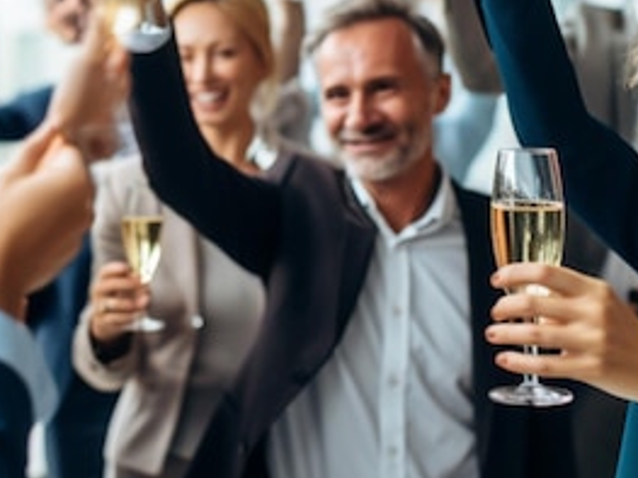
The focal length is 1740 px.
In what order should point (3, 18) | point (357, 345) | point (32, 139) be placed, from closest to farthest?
point (32, 139) → point (357, 345) → point (3, 18)

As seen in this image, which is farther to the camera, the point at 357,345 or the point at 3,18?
the point at 3,18

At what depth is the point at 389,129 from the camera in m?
2.64

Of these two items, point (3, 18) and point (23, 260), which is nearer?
point (23, 260)

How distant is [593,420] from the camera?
12.5 feet

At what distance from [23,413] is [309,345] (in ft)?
4.23

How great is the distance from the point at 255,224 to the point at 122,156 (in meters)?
1.03

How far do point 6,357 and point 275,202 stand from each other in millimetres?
1448

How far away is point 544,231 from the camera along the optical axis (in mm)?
1758

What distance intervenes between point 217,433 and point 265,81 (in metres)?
1.20

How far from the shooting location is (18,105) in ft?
13.8

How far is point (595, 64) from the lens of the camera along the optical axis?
3.88 meters

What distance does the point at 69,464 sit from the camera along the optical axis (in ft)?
12.1

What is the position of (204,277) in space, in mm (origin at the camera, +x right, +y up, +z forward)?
(-213, -73, 3245)

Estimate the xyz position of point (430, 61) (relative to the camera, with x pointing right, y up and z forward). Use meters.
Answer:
(0.18, 0.29, 2.82)

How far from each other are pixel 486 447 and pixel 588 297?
3.27 feet

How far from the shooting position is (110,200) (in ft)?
11.0

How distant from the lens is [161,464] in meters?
3.15

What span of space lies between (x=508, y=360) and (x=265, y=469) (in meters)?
1.00

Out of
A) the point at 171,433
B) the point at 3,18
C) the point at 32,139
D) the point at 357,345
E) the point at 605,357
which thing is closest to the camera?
the point at 32,139

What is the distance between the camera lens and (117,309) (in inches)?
117

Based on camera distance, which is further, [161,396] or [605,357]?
[161,396]

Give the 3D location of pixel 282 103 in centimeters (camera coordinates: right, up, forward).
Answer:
(-9, 33, 420)
